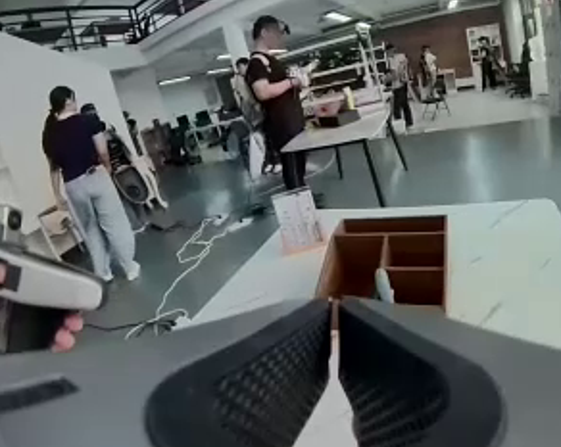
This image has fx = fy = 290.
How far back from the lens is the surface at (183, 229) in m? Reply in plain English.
3.26 metres from the camera.

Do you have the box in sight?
yep

